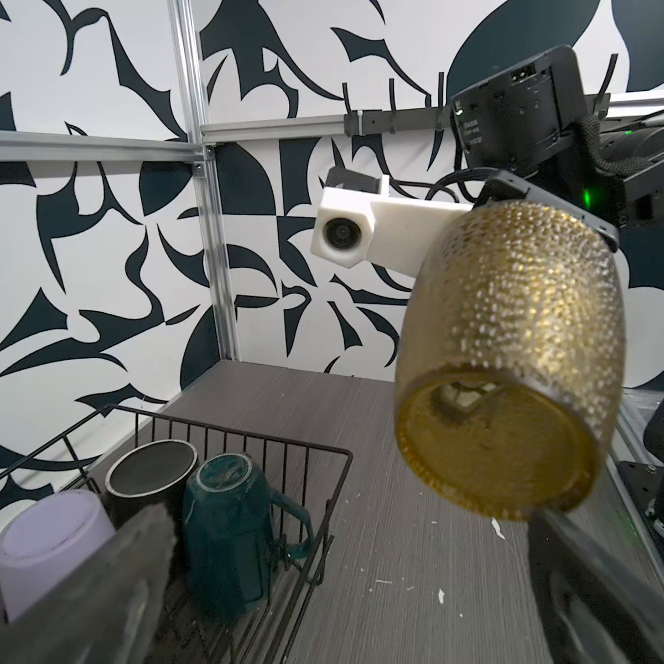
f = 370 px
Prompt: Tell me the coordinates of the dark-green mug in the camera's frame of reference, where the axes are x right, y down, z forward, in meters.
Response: (-0.087, 0.185, 0.310)

